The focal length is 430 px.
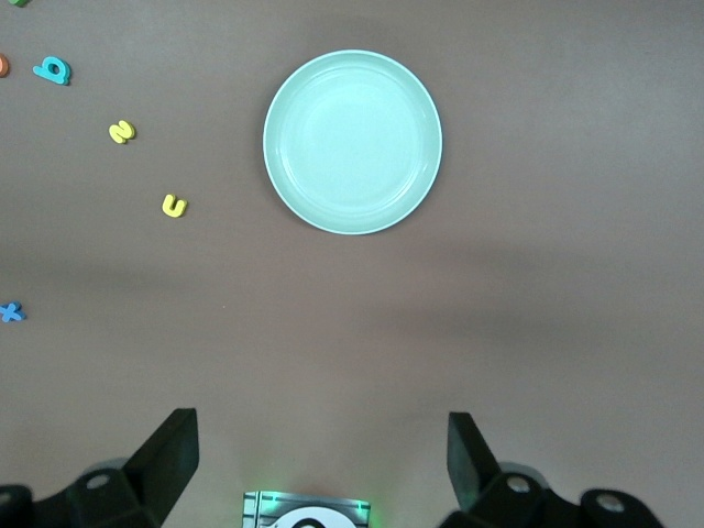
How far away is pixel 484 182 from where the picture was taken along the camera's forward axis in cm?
51.0

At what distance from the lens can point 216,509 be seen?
2.143ft

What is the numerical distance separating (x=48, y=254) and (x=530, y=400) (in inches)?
26.28

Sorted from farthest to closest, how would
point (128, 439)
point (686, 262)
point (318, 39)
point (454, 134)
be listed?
point (128, 439) > point (686, 262) > point (454, 134) > point (318, 39)

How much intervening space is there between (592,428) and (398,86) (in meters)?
0.546

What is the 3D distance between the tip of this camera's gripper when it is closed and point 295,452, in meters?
0.511

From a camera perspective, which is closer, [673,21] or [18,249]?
[673,21]

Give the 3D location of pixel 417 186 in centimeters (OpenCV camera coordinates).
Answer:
(7.3, -9.2, 49.6)

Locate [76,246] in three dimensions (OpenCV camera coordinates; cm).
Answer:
(-34.6, -2.3, 52.4)

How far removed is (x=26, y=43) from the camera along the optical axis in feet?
1.489

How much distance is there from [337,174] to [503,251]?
0.229 m

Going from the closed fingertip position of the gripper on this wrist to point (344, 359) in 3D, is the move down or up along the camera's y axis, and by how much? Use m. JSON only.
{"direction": "down", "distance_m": 0.067}

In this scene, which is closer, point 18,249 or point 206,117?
point 206,117

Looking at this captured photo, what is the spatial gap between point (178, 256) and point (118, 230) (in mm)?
78

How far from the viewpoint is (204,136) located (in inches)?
19.21

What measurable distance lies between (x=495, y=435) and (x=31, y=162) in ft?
2.295

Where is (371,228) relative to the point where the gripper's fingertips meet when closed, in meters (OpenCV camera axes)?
(0.030, -0.104, 0.341)

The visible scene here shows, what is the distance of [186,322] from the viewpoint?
0.559m

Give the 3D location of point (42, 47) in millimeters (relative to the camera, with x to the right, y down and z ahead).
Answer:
(-337, -235, 455)

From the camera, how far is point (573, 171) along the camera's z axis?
0.509 metres

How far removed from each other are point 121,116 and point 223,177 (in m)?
0.130

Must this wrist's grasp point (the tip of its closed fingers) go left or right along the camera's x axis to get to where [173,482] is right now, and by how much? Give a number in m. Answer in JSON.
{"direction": "left", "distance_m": 0.045}

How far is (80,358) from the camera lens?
0.570 meters

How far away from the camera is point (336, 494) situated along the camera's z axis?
25.46 inches

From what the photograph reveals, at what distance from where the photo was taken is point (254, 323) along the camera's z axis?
22.08 inches

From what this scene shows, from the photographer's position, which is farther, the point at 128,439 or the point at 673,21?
the point at 128,439

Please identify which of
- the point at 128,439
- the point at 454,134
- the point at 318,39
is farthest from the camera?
the point at 128,439
